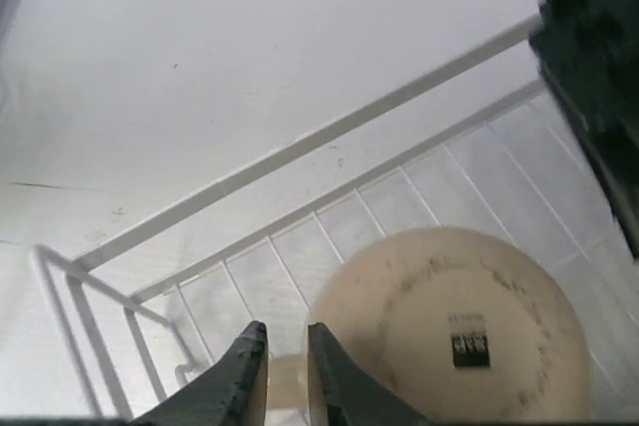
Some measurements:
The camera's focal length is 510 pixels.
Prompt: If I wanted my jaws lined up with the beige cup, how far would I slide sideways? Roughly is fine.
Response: Right 5 cm.

